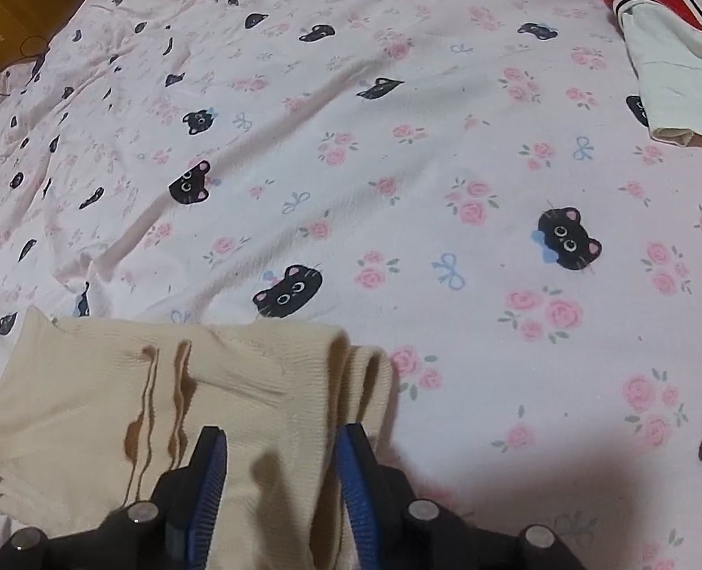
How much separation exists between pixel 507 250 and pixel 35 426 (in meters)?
0.271

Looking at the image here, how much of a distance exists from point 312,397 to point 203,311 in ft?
0.264

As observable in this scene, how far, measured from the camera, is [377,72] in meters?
0.252

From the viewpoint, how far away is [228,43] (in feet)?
1.203

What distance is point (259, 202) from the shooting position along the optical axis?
0.230 m

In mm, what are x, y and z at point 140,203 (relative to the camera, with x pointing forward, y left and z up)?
(264, 153, 65)

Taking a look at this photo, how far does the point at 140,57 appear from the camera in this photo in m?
0.502

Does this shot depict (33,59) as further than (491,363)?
Yes

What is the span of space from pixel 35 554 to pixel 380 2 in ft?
1.431

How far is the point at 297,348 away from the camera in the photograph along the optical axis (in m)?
0.150

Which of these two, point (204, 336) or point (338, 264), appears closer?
point (204, 336)

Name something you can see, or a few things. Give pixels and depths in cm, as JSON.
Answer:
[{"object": "bed", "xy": [420, 143], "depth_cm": 21.5}]

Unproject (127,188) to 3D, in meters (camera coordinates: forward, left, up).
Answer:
(0.298, 0.188, 0.089)

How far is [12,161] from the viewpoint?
571 millimetres

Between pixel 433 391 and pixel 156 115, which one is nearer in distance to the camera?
pixel 433 391

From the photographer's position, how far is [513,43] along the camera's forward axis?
23.8 cm

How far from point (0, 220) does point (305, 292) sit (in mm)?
542

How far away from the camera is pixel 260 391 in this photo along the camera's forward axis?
0.492ft
